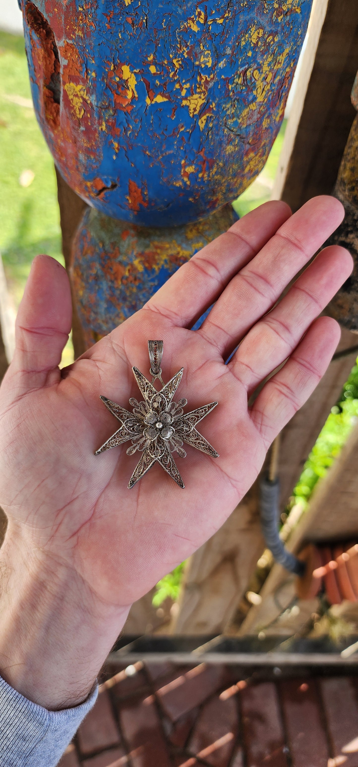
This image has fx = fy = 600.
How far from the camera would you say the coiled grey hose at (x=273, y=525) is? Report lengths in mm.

519 mm.

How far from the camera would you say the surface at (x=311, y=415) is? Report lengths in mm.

458 mm.

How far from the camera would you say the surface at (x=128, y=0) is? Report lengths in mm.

237 mm.

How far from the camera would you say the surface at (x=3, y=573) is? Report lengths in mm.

350 mm.

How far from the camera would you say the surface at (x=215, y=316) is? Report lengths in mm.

332 mm.

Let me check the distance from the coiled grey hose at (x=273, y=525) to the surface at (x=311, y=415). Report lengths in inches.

5 in.

